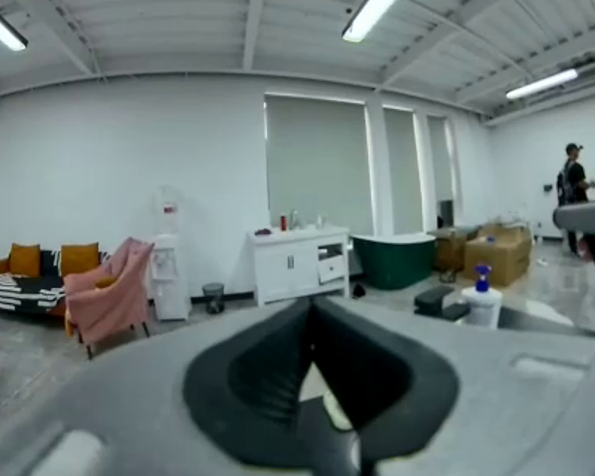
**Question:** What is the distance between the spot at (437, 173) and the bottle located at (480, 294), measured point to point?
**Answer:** 359 cm

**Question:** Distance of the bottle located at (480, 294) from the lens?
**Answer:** 42 cm

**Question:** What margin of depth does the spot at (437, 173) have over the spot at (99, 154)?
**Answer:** 137 cm

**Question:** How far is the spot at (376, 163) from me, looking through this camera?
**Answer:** 281 cm

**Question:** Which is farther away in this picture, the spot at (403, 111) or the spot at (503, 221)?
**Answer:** the spot at (403, 111)

